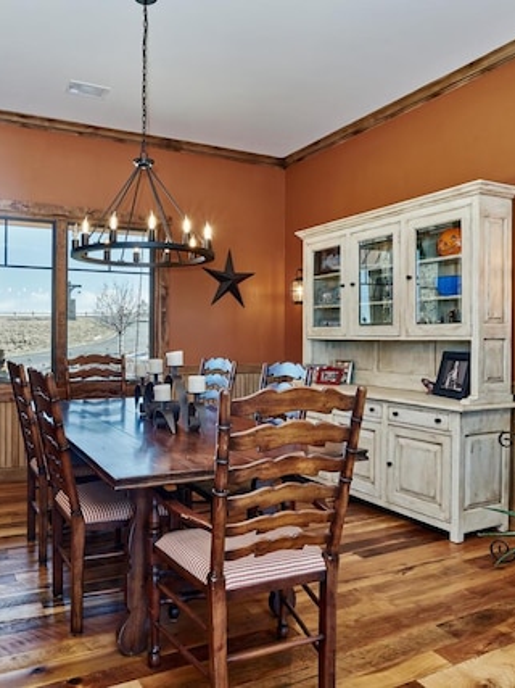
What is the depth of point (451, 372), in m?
3.743
